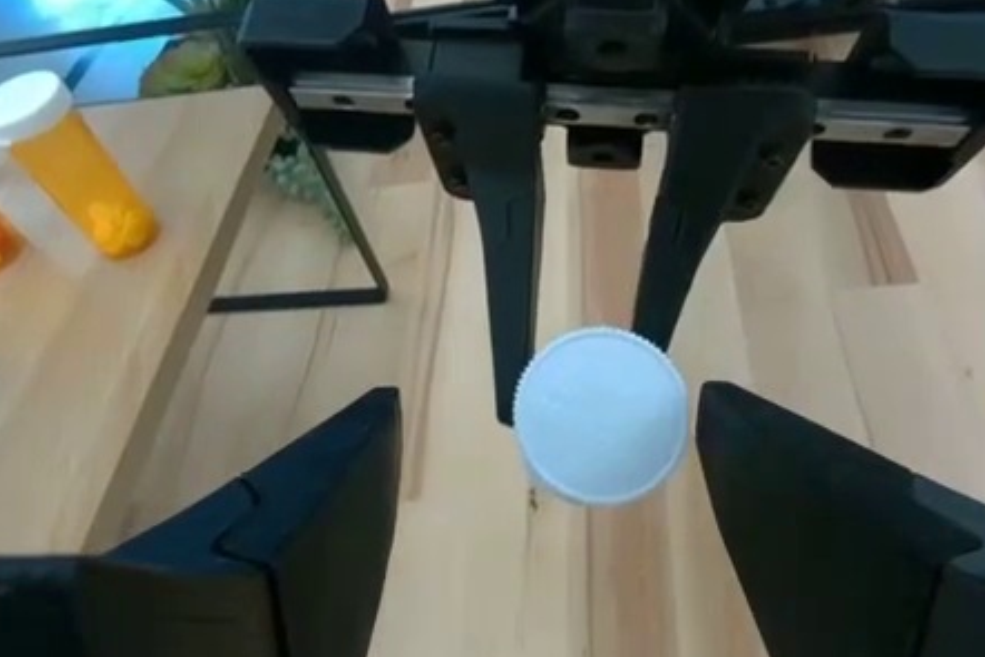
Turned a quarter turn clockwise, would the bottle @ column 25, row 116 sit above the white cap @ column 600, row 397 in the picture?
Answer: yes
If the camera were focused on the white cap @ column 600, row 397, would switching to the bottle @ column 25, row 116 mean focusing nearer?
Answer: no
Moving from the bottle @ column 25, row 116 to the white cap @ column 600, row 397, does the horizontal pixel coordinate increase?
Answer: yes
